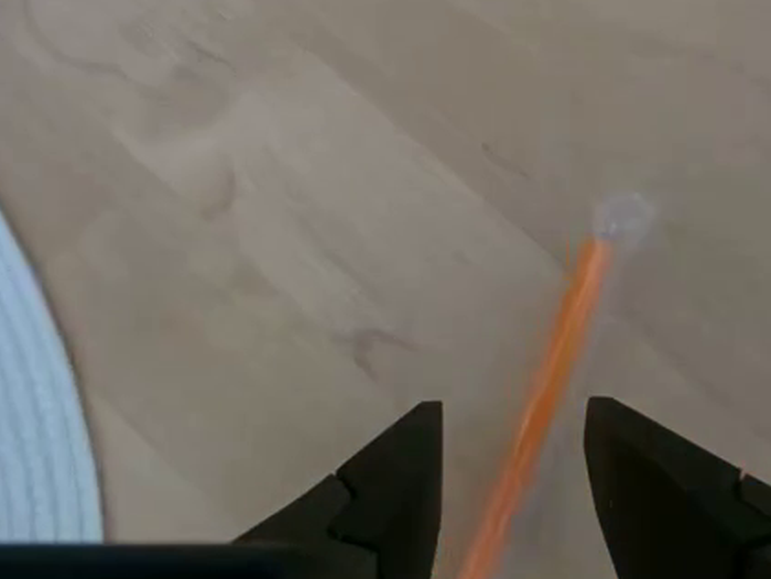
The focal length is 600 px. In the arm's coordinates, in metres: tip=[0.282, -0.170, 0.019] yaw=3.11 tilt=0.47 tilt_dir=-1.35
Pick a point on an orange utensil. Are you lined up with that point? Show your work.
Orange utensil: pixel (544, 383)
Going straight down, the gripper lands at: (515, 414)
Offset right in the image ≈ 0.007 m
Offset up in the image ≈ 0.007 m
Image right, in the arm's axes = (cos(yaw), sin(yaw)) = (cos(3.11), sin(3.11)) = (-1.000, 0.032)
Image up, in the arm's axes = (-sin(yaw), cos(yaw)) = (-0.032, -1.000)
Move = offset right × image right + offset up × image up = 0.007 × (-1.000, 0.032) + 0.007 × (-0.032, -1.000) = (-0.007, -0.007) m
Goal = tip + move = (0.282, -0.170) + (-0.007, -0.007) = (0.275, -0.177) m
Length of the move = √((-0.007)² + (-0.007)²) = 0.010 m
Lined up (within 0.02 m)? 0.010 < 0.02, so yes
